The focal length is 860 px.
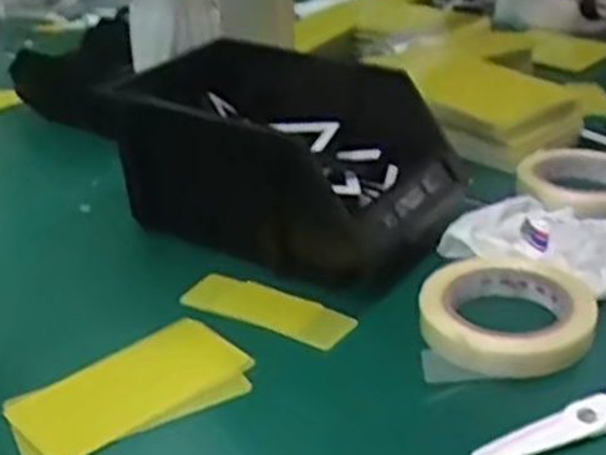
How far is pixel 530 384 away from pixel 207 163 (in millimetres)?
265

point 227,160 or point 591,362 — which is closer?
point 591,362

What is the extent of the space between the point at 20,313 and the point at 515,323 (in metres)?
0.690

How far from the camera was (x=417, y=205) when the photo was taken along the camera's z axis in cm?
62.8

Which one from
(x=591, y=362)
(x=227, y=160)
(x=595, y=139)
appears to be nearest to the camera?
(x=591, y=362)

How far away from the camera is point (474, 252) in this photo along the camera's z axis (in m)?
0.633

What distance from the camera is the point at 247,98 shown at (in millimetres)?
736

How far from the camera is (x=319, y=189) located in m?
0.562

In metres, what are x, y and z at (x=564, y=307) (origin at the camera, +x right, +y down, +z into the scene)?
(0.169, 0.052, 0.545)

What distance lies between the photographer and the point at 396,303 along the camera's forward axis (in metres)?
0.579

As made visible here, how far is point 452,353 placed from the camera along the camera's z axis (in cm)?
53.4

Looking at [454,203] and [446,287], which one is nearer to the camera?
[446,287]

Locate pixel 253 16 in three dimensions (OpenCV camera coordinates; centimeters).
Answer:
(-4.5, -19.0, 78.0)

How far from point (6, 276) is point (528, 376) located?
29.04 inches

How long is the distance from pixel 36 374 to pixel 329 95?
0.630 meters

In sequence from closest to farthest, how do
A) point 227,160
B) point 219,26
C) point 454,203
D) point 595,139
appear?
point 227,160
point 454,203
point 219,26
point 595,139

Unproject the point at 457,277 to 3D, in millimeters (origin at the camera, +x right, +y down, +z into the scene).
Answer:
(106, 35, 584)

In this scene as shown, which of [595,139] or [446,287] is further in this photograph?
[595,139]

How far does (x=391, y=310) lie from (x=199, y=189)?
166 mm

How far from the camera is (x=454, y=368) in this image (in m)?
0.533

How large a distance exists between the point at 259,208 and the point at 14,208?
0.497 m

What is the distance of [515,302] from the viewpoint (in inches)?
23.60

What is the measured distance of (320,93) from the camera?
70.3 centimetres
